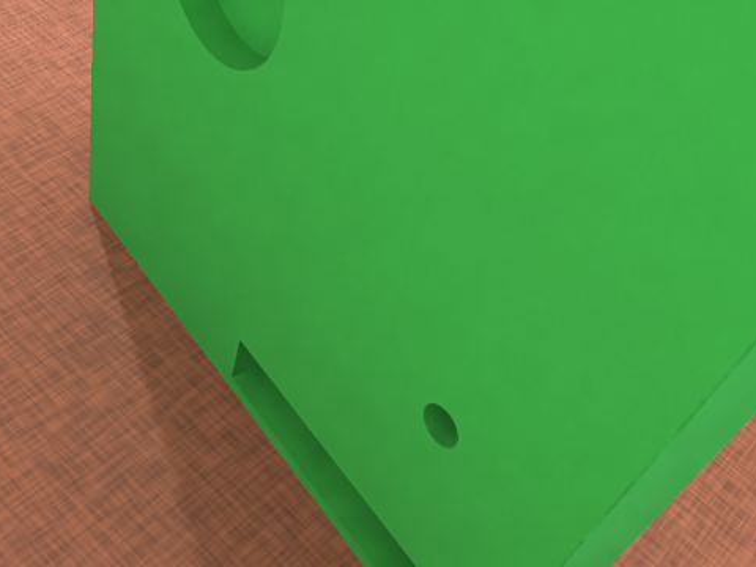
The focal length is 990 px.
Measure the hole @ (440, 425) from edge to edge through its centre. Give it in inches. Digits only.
0.4
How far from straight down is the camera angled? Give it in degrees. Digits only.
43
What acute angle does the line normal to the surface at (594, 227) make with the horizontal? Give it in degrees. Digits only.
0
